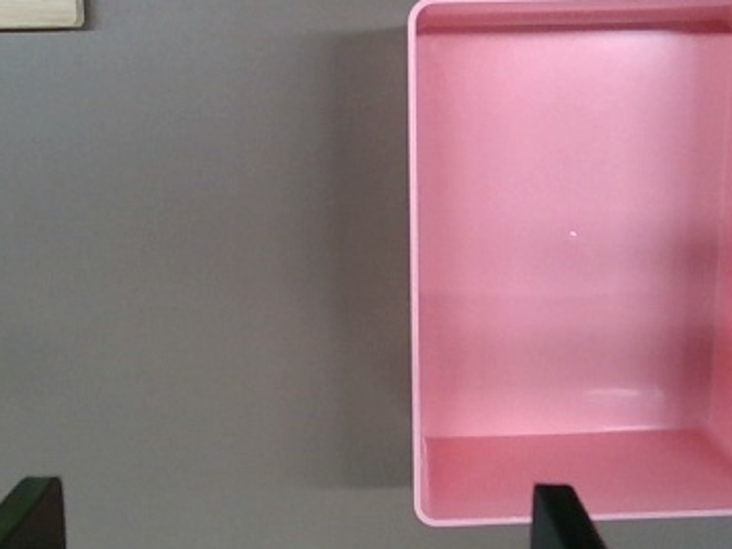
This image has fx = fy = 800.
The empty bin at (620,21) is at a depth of 0.520 meters.
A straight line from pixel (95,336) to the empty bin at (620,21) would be 0.427 meters long.
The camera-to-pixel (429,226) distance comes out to 0.557 meters.
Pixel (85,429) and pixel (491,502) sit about 0.297 meters from each other.
